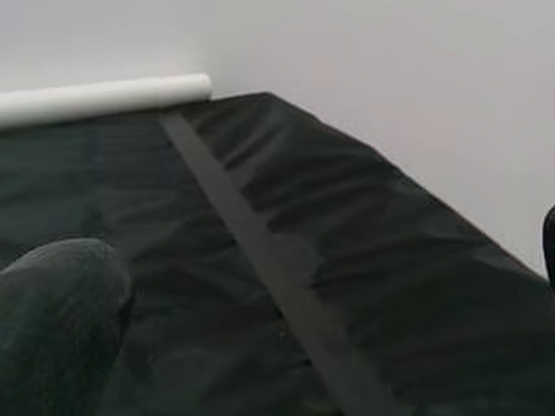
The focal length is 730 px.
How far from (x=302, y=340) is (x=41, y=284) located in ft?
0.69

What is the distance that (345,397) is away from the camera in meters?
0.25

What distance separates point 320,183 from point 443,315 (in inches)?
7.03

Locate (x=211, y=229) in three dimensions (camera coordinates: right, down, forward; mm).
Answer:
(-37, 11, 397)

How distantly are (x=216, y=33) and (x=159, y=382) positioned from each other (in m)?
0.45

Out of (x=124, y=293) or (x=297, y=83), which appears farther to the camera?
(x=297, y=83)

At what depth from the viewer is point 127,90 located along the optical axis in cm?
63.3

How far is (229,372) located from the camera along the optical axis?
261mm

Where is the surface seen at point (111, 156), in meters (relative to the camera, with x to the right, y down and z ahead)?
(-0.124, -0.039, 0.536)

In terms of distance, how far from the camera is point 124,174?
50.0cm

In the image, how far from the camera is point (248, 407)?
241 millimetres

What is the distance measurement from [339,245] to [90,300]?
0.959ft

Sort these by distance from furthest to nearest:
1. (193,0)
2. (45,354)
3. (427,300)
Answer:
(193,0), (427,300), (45,354)

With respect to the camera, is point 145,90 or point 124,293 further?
point 145,90

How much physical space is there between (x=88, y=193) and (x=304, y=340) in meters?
0.23

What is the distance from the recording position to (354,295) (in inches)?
12.51

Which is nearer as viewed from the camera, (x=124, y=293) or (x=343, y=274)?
(x=124, y=293)

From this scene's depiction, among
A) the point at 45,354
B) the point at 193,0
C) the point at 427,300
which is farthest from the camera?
the point at 193,0

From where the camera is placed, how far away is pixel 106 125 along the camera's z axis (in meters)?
0.61

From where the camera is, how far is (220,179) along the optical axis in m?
0.48

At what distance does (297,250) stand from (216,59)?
0.34 meters

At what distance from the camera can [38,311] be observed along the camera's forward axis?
76 mm

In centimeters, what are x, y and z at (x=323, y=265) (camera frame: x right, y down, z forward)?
(2.2, 2.7, 34.9)
